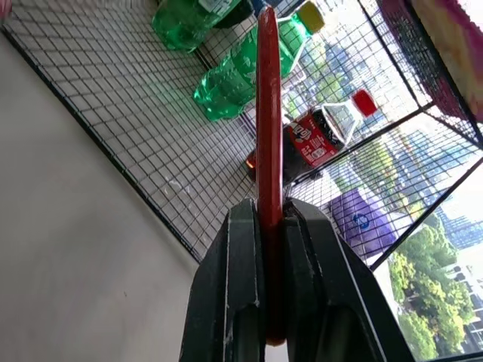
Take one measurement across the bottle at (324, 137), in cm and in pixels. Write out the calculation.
Real span: about 5.7 cm
Edges: (307, 110), (336, 154)
Apparent span = sqrt((336 - 307)^2 + (154 - 110)^2) = 53 px
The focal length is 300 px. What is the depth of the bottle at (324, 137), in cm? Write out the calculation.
Depth = focal length * real span / apparent span = 300 * 5.7 / 53 = 32.3 cm
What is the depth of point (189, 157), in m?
0.268
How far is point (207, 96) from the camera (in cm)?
32.4
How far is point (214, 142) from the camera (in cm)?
32.3
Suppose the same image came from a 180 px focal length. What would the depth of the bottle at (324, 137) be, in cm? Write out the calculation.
Depth = focal length * real span / apparent span = 180 * 5.7 / 53 = 19.4 cm
